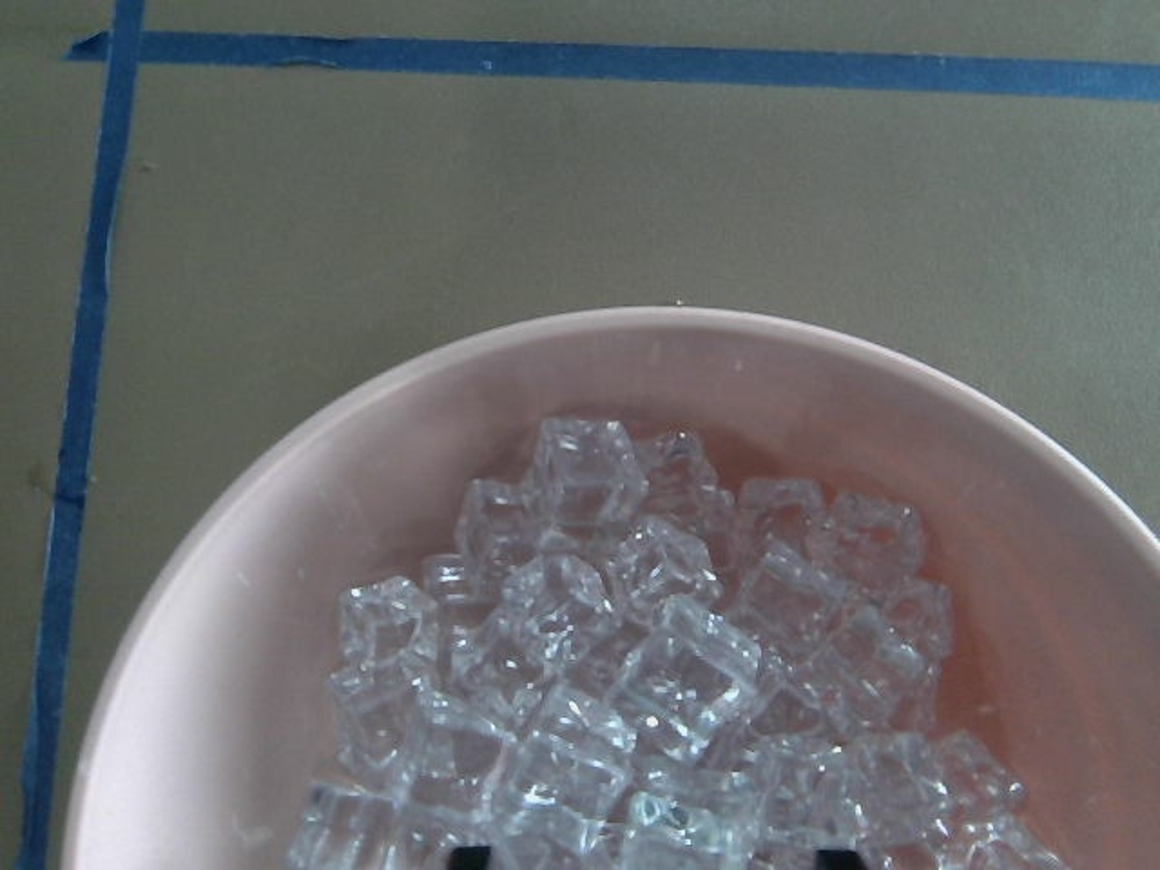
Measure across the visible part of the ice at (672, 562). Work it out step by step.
Real size: about 2.2 cm
Opposite edges: (613, 581), (707, 552)
Size in pixels = sqrt((707 - 613)^2 + (581 - 552)^2) = 98 px
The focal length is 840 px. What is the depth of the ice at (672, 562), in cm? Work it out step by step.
Distance from the camera = focal length * real size / size in pixels = 840 * 2.2 / 98 = 18.9 cm
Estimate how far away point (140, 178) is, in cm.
25.5
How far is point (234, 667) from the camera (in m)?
0.179
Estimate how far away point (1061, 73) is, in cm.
23.3
